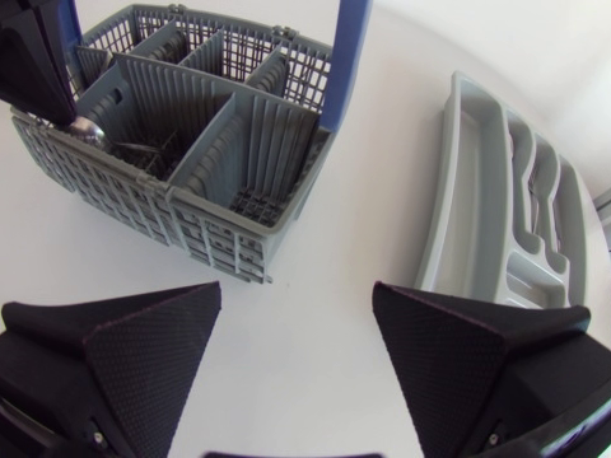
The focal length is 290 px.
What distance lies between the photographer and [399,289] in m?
0.097

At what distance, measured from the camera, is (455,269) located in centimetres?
26.4

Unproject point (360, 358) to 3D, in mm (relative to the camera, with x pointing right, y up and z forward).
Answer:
(45, -105, 217)

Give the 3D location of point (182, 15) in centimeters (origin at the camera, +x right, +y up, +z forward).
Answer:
(-10.7, 18.4, 18.4)

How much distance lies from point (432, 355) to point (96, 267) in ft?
0.811

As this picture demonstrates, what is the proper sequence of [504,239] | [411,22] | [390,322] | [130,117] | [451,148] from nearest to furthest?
[390,322] < [130,117] < [504,239] < [451,148] < [411,22]

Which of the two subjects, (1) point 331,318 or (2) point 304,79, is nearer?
(2) point 304,79

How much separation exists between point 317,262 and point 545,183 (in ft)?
1.243

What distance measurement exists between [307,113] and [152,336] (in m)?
0.138

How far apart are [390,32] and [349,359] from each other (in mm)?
535

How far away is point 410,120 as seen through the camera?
13.22 inches

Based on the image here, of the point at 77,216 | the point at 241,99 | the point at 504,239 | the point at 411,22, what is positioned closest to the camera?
the point at 241,99

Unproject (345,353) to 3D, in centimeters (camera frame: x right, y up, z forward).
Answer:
(3.2, -10.0, 21.6)

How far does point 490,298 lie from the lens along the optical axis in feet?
0.726

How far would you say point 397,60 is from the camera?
0.393m

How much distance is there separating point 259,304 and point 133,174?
13.8 cm

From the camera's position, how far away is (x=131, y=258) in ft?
0.684

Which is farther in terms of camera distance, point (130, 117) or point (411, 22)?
point (411, 22)

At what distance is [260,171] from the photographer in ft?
0.694

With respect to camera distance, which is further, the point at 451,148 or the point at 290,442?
the point at 451,148

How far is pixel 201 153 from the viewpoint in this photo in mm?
151

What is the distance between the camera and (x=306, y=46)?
0.180 metres

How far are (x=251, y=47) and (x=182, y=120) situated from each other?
0.260ft
